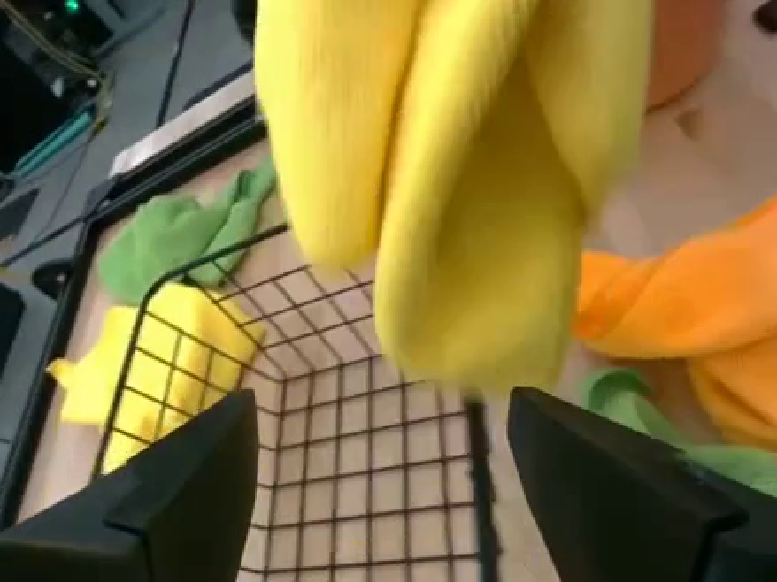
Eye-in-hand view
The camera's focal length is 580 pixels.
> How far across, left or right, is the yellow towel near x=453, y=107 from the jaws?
0.5 in right.
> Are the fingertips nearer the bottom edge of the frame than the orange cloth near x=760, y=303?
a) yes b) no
a) yes
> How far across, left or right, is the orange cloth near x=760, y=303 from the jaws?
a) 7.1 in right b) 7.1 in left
a) 7.1 in right
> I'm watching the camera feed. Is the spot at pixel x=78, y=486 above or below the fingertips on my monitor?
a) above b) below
b) below
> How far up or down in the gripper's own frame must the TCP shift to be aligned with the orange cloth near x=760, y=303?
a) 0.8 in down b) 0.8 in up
a) 0.8 in down
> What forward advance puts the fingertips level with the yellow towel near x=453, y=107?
0.5 in.
